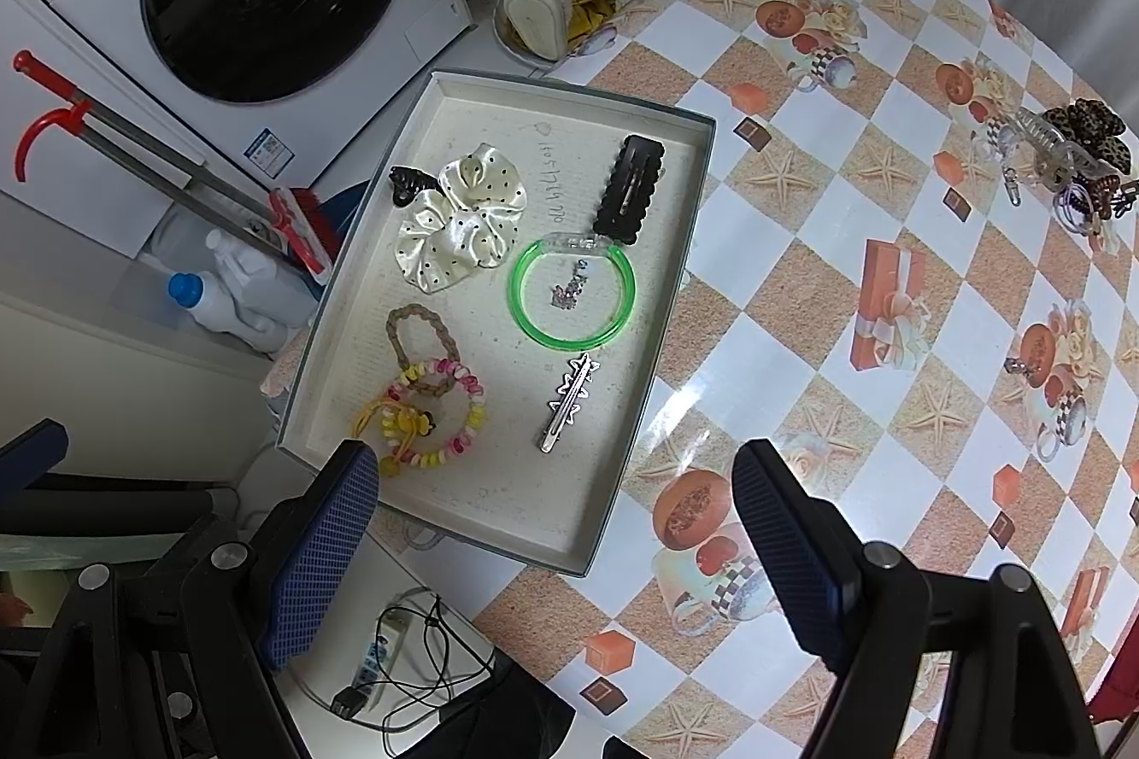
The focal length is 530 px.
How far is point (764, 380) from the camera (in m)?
0.309
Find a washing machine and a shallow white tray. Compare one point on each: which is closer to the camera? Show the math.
Washing machine: at (322, 6), depth: about 73.9 cm
Shallow white tray: at (536, 507), depth: about 30.4 cm
Depths: 30.4 < 73.9
Closer to the camera: shallow white tray
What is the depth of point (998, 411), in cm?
27.4
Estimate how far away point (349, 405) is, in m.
0.335
